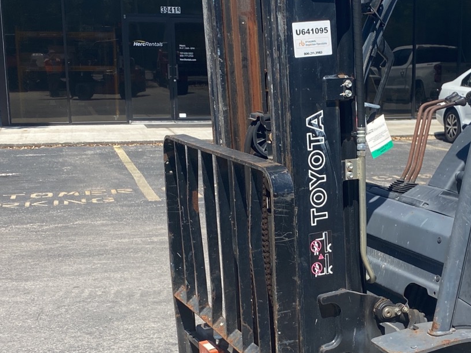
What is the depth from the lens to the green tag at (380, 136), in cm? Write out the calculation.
Edge pixels: (372, 119), (384, 153)
Actual size across the line of sight ~ 16.2 cm
Size in pixels = sqrt((384 - 372)**2 + (153 - 119)**2) = 36 px
Focal length ~ 860 px
Depth = focal length * actual size / size in pixels = 860 * 16.2 / 36 = 387.0 cm
